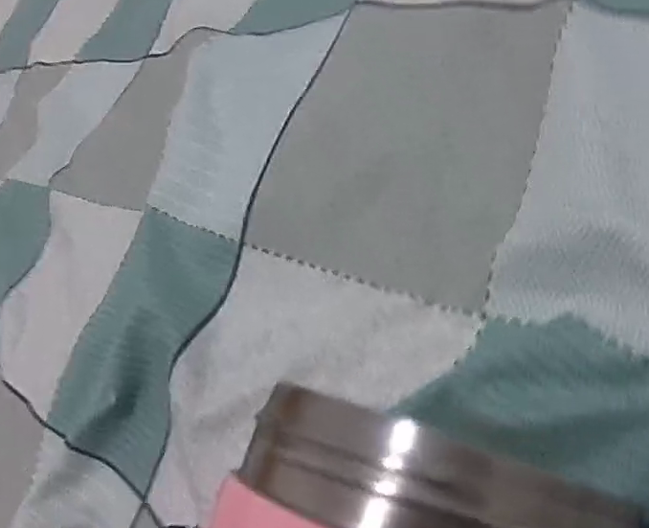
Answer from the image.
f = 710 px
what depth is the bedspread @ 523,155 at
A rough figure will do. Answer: It's 8in away.
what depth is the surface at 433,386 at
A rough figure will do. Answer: It's 7in away.
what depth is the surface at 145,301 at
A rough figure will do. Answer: It's 11in away.
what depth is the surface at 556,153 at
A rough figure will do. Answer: It's 7in away.
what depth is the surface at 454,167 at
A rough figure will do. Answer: It's 8in away.
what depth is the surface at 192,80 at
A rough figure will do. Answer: It's 13in away.
